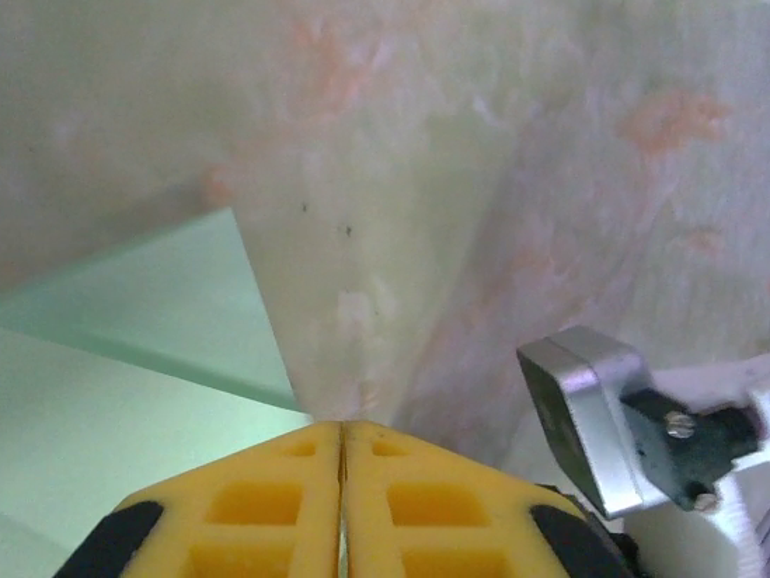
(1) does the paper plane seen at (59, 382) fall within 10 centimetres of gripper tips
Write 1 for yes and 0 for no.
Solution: 1
